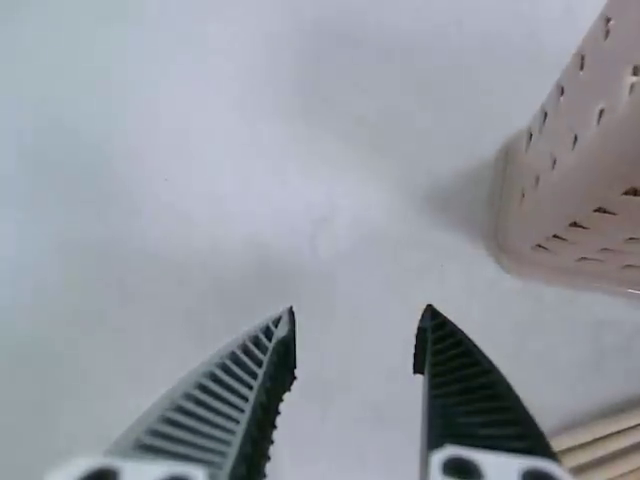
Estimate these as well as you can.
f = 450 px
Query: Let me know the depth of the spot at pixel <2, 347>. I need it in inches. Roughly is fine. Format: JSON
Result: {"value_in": 9}
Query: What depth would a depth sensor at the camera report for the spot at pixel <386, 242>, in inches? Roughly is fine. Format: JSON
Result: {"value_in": 8}
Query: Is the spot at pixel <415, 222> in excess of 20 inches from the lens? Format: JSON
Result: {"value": false}
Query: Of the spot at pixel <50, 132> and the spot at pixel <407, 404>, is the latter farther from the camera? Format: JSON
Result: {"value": false}
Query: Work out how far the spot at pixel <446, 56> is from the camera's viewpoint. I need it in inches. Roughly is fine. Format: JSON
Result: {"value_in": 9}
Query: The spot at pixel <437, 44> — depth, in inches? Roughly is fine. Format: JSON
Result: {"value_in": 9}
